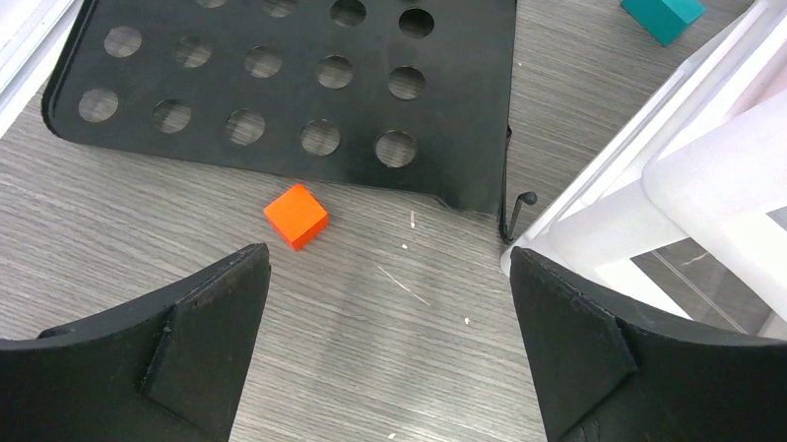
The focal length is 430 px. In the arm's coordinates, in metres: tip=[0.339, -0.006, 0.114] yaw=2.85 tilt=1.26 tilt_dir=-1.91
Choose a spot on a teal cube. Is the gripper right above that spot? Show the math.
Teal cube: at (658, 3)
Spot straight below the gripper: (367, 305)
Error right in the picture ≈ 0.206 m
Error up in the picture ≈ 0.216 m
Picture right, in the arm's axes = (cos(yaw), sin(yaw)) = (cos(2.85), sin(2.85)) = (-0.958, 0.287)
Picture up, in the arm's axes = (-sin(yaw), cos(yaw)) = (-0.287, -0.958)
Move = error right × picture right + error up × picture up = 0.206 × (-0.958, 0.287) + 0.216 × (-0.287, -0.958) = (-0.259, -0.148) m
Goal = tip + move = (0.339, -0.006) + (-0.259, -0.148) = (0.080, -0.154) m
Length of the move = √((-0.259)² + (-0.148)²) = 0.298 m
Lined up (within 0.02 m)? 0.298 ≥ 0.02, so no
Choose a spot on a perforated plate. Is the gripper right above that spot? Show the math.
Perforated plate: at (197, 78)
Spot straight below the gripper: (367, 305)
Error right in the picture ≈ -0.111 m
Error up in the picture ≈ 0.136 m
Picture right, in the arm's axes = (cos(yaw), sin(yaw)) = (cos(2.85), sin(2.85)) = (-0.958, 0.287)
Picture up, in the arm's axes = (-sin(yaw), cos(yaw)) = (-0.287, -0.958)
Move = error right × picture right + error up × picture up = -0.111 × (-0.958, 0.287) + 0.136 × (-0.287, -0.958) = (0.067, -0.162) m
Goal = tip + move = (0.339, -0.006) + (0.067, -0.162) = (0.406, -0.168) m
Length of the move = √(0.067² + (-0.162)²) = 0.175 m
Lined up (within 0.02 m)? 0.175 ≥ 0.02, so no
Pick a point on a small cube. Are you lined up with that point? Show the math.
Small cube: at (295, 213)
Spot straight below the gripper: (367, 305)
Error right in the picture ≈ -0.041 m
Error up in the picture ≈ 0.044 m
Picture right, in the arm's axes = (cos(yaw), sin(yaw)) = (cos(2.85), sin(2.85)) = (-0.958, 0.287)
Picture up, in the arm's axes = (-sin(yaw), cos(yaw)) = (-0.287, -0.958)
Move = error right × picture right + error up × picture up = -0.041 × (-0.958, 0.287) + 0.044 × (-0.287, -0.958) = (0.027, -0.054) m
Goal = tip + move = (0.339, -0.006) + (0.027, -0.054) = (0.366, -0.060) m
Length of the move = √(0.027² + (-0.054)²) = 0.060 m
Lined up (within 0.02 m)? 0.060 ≥ 0.02, so no
